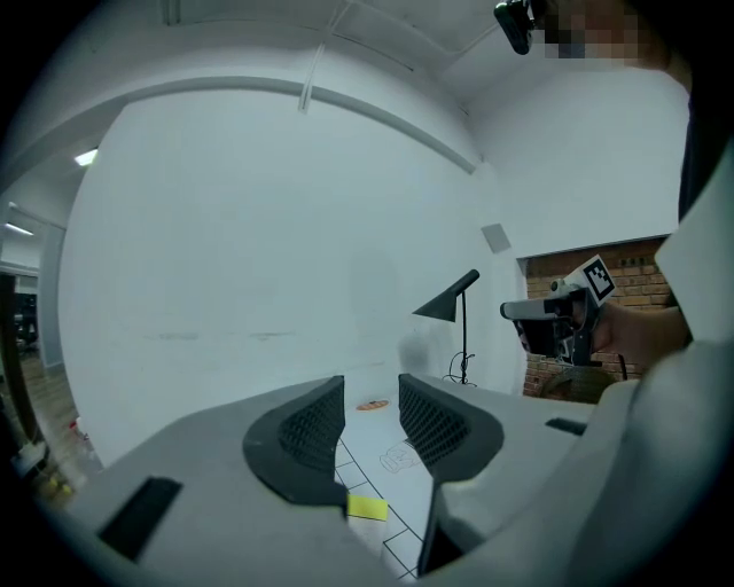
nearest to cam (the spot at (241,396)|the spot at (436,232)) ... The spot at (241,396).
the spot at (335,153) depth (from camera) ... 60.6 centimeters.
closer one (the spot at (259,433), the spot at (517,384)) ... The spot at (259,433).
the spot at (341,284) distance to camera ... 60.2 centimeters.
